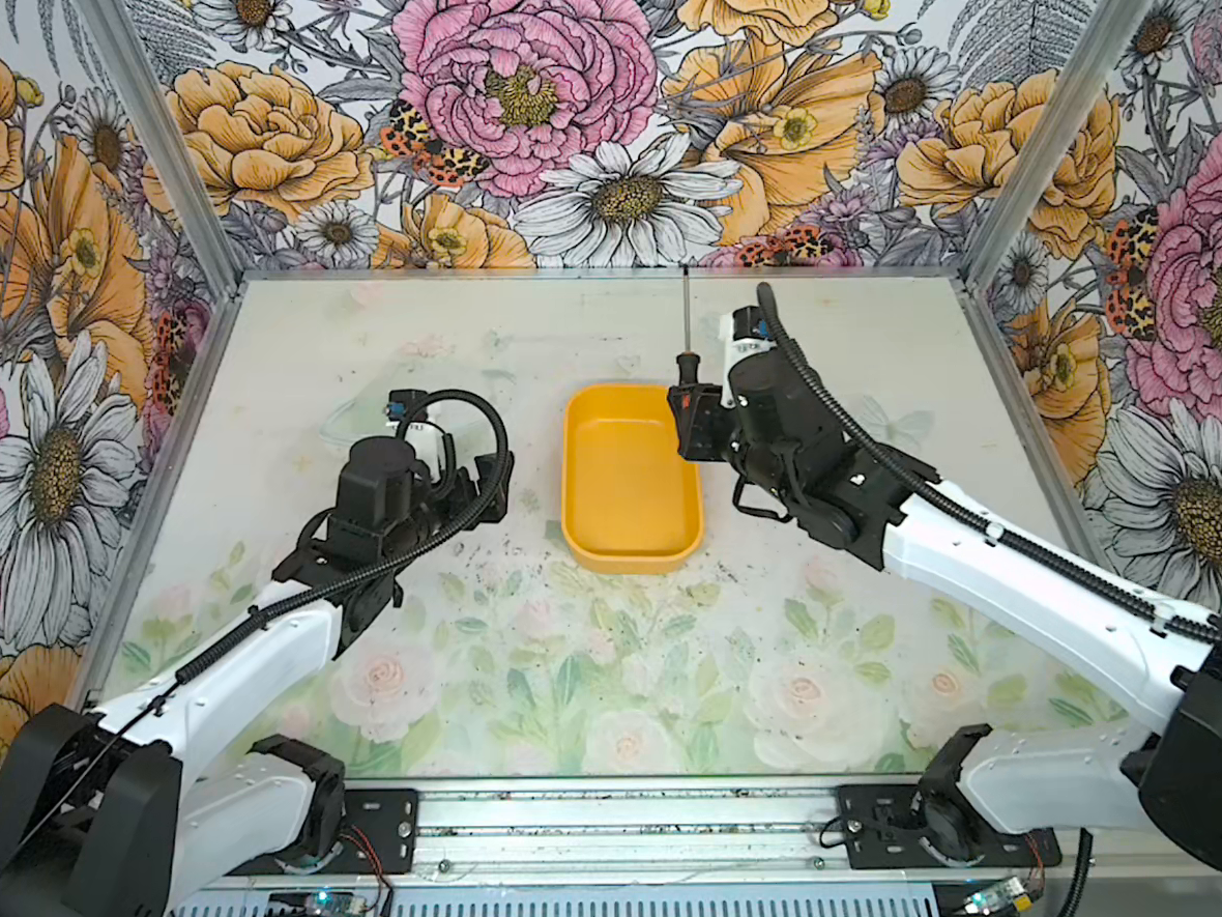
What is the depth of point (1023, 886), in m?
0.723
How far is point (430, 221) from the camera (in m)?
1.209
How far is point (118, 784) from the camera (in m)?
0.414
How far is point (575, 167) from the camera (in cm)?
112.5
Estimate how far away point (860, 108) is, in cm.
106.1
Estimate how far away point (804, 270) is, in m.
1.291
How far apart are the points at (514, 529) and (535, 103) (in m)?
0.556
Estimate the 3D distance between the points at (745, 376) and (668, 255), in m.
0.667
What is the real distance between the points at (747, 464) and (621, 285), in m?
0.616
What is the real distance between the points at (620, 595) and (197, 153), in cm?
83.1
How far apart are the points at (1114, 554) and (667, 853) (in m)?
0.667
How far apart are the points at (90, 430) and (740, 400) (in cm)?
77.2
